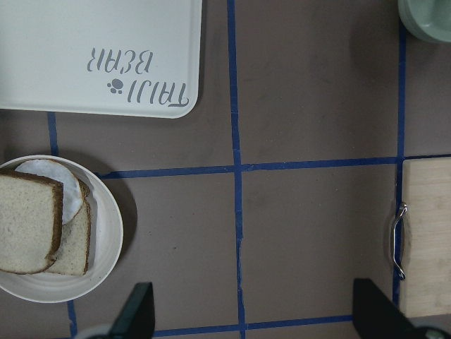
please estimate depth for the bread located at [30, 197]
Measure in cm.
39.8
What left-right shift would put the TCP in line with the plate located at [41, 287]? Measure in cm.
left by 26.8
What is the full left/right, up/down, forward/back move of the jaws toward the wooden cutting board located at [426, 179]? Measure in cm.
right by 27.0, up by 1.0, forward by 30.7
Lateral shift needed to align the end effector with the bread located at [30, 197]? Measure in cm.
left by 25.1
If we only count the gripper's forward direction, how far is the plate located at [41, 287] from the fingertips? Measure in cm.
27.5
What vertical offset, in the gripper frame, lies between the plate located at [41, 287] and the gripper's approach axis? Measure in cm.
down by 13.6
